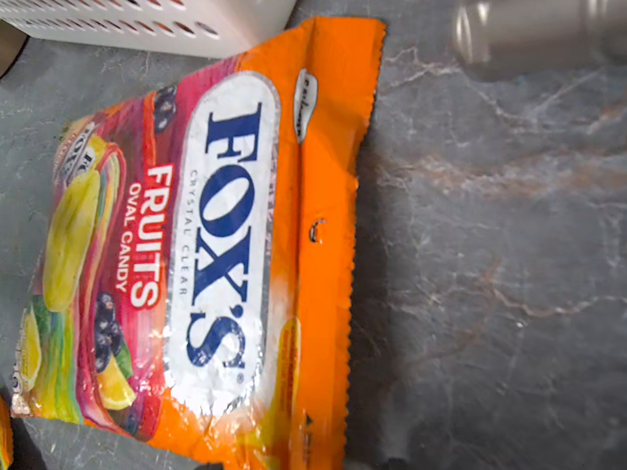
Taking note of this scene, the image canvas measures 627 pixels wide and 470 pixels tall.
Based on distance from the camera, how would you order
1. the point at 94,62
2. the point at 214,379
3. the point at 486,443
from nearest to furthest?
the point at 486,443 → the point at 214,379 → the point at 94,62

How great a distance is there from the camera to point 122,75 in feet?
0.77

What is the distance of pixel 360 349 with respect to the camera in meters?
0.12

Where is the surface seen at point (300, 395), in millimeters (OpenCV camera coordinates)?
(-3, 39, 103)

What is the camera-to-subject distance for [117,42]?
234 millimetres

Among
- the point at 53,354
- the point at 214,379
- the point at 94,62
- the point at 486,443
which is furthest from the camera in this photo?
the point at 94,62

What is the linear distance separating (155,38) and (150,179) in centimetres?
9.0

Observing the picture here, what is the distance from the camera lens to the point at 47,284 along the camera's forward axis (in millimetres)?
160

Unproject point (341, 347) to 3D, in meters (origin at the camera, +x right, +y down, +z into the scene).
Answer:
(0.007, 0.026, 0.102)

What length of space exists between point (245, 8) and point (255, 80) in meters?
0.03

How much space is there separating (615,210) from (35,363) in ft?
0.64

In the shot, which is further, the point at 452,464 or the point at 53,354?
the point at 53,354

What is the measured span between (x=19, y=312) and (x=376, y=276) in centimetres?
21.9

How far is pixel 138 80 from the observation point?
8.74 inches

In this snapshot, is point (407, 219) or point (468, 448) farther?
point (407, 219)

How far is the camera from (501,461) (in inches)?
3.51

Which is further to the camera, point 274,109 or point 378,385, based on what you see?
point 274,109

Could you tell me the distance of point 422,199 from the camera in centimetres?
11.8

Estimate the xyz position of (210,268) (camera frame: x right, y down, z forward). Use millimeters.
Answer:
(-32, 10, 124)

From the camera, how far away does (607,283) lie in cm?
8.9

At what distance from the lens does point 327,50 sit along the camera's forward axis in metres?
0.14

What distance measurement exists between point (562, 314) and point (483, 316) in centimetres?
1.6
